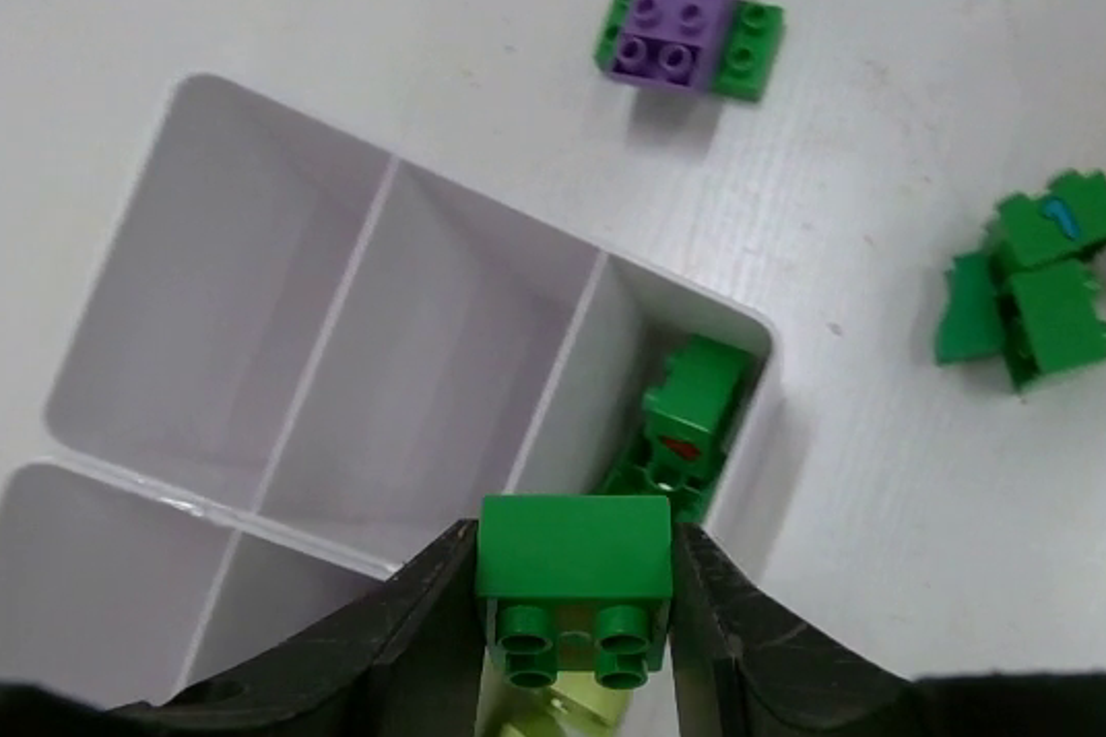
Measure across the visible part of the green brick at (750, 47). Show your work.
Real span ≈ 3.3 cm
Opposite edges: (735, 97), (764, 5)
Apparent span = √((764 − 735)² + (97 − 5)²) = 96 px
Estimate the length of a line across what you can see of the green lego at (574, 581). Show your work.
Real span ≈ 3.1 cm
Opposite edges: (574, 496), (574, 669)
Apparent span = 669 − 496 = 173 px
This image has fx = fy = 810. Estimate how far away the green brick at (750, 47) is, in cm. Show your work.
Depth = focal length × real span / apparent span = 810 × 3.3 / 96 = 27.8 cm
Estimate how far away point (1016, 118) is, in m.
0.270
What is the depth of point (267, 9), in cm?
34.5
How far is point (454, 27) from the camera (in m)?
0.323
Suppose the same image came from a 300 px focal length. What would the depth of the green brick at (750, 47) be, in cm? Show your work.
Depth = focal length × real span / apparent span = 300 × 3.3 / 96 = 10.3 cm
